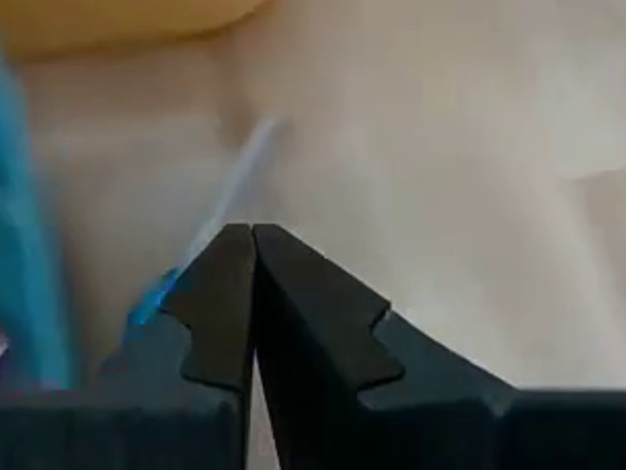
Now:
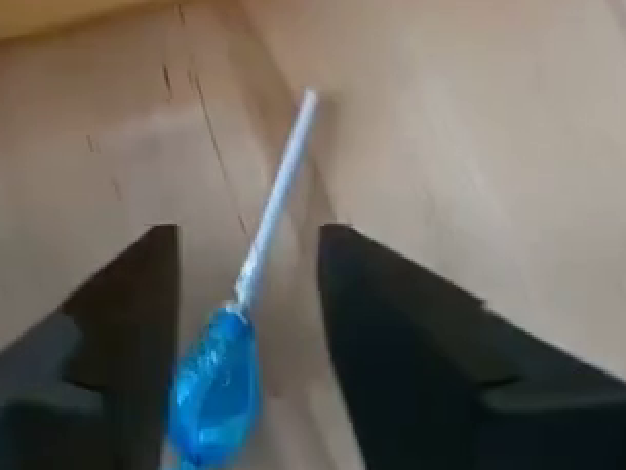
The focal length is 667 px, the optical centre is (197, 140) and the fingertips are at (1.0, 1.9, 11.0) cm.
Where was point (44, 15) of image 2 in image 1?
[78, 40]
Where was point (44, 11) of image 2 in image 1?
[79, 37]
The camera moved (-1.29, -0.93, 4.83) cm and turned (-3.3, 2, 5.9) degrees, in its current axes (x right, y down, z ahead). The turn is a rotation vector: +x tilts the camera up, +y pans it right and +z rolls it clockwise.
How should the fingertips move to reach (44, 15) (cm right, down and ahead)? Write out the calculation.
Same point in image 1: (78, 40)
Lens distortion: small
Corrected for the turn = (78, 40) rotated by (3.3, -2, -5.9) degrees = (41, 14)
Parallax in x = 41 − 44 = -3 px, too small to triangulate
Depth ≈ 13.9 cm
Right of the camera = (x − centre x) × depth / focal length = (44 − 197) × 13.9 / 667 = -3.2 cm
Down from the camera = (y − centre y) × depth / focal length = (15 − 140) × 13.9 / 667 = -2.6 cm
Offset = (right, down, depth) − fingertips = (-3.2, -2.6, 13.9) − (1.0, 1.9, 11.0) = (-4.2, -4.5, 2.9) cm
Would the fingertips close on that exact spot? no
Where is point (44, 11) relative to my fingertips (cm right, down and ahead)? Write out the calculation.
Same point in image 1: (79, 37)
Lens distortion: small
Corrected for the turn = (79, 37) rotated by (3.3, -2, -5.9) degrees = (41, 11)
Parallax in x = 41 − 44 = -3 px, too small to triangulate
Depth ≈ 13.6 cm
Right of the camera = (x − centre x) × depth / focal length = (44 − 197) × 13.6 / 667 = -3.1 cm
Down from the camera = (y − centre y) × depth / focal length = (11 − 140) × 13.6 / 667 = -2.6 cm
Offset = (right, down, depth) − fingertips = (-3.1, -2.6, 13.6) − (1.0, 1.9, 11.0) = (-4.1, -4.5, 2.6) cm
Would the fingertips close on that exact spot? no
